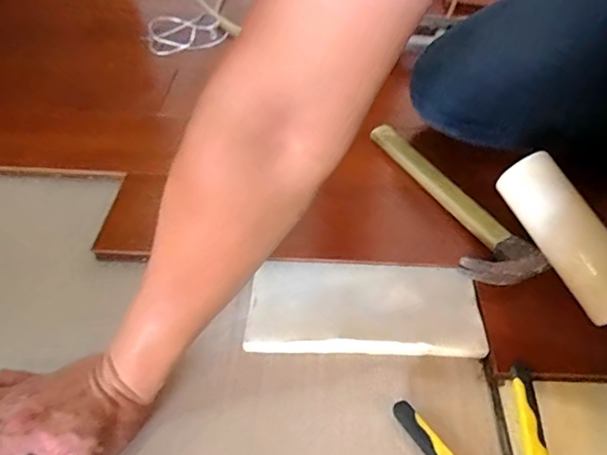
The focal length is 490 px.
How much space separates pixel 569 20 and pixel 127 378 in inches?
22.91

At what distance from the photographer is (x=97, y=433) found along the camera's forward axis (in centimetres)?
37.7

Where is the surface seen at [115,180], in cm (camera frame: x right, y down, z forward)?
(-22.9, -5.8, 62.8)

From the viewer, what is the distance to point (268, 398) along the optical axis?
44.0cm

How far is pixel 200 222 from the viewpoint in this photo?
33.3cm

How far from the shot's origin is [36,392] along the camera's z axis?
1.271 ft

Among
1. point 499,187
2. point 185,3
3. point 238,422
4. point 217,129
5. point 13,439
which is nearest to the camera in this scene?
point 217,129

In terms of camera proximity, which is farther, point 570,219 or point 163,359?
point 570,219

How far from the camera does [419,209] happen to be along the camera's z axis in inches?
24.05

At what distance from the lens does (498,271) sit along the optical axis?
48.6cm

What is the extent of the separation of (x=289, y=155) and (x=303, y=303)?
0.711 ft

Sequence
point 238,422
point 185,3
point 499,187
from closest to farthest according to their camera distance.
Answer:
point 238,422, point 499,187, point 185,3

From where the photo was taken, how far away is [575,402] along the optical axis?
435 mm

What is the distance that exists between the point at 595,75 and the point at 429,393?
42.8 cm

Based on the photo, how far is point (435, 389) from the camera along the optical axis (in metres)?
0.45

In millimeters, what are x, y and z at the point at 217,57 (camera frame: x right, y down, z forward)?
(-146, -294, 864)

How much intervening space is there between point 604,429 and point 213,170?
16.30 inches

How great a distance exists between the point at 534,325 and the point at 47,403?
437 millimetres

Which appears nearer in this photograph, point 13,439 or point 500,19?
point 13,439

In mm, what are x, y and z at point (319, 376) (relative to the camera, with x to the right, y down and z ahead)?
(17, 139, 455)

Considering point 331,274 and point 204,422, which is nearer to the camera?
point 204,422

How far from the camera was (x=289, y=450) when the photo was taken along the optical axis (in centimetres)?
41.1

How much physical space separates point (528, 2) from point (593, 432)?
45.0 centimetres
